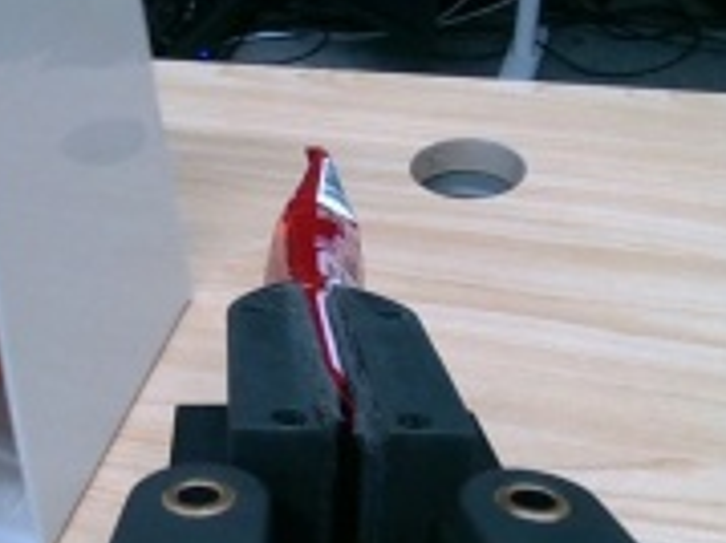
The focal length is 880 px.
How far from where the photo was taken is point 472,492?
75 millimetres

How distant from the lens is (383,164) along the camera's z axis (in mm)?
412

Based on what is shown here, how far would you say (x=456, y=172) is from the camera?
0.434 metres

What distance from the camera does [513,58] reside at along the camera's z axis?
1794mm

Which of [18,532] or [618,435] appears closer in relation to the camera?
[18,532]

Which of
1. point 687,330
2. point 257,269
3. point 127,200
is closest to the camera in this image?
point 127,200

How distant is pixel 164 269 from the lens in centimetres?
30.7

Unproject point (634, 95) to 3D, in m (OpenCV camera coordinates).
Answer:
(0.129, -0.084, 0.455)

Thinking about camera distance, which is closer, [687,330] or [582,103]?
[687,330]

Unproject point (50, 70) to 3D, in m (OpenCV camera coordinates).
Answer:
(-0.080, -0.052, 0.221)

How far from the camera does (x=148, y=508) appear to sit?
2.70 inches

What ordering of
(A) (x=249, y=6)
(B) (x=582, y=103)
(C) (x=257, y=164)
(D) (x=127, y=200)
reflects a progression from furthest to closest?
(A) (x=249, y=6) → (B) (x=582, y=103) → (C) (x=257, y=164) → (D) (x=127, y=200)

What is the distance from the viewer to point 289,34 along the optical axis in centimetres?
195.8

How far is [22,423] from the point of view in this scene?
0.731 ft

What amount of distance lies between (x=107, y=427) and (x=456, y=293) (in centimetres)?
13.9

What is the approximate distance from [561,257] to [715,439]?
0.321ft

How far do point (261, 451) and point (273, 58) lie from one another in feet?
6.064

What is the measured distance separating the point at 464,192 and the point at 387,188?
4.7 cm

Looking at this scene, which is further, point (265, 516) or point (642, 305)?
point (642, 305)

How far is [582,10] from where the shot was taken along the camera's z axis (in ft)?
6.742

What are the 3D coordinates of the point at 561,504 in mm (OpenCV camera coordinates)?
(16, 19, 74)

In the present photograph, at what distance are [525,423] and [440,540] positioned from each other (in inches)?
8.53

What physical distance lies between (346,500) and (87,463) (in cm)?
20.1
